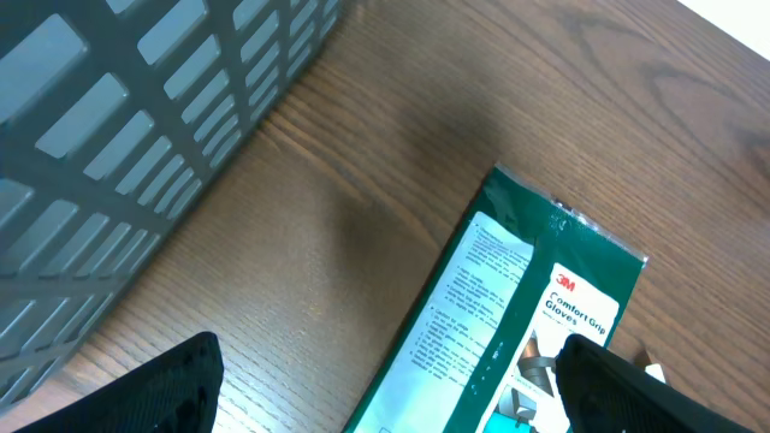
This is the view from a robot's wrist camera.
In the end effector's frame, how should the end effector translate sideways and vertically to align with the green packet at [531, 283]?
Right: 0.104 meters, down: 0.093 meters.
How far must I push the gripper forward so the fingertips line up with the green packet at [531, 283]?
Around 0.159 meters.
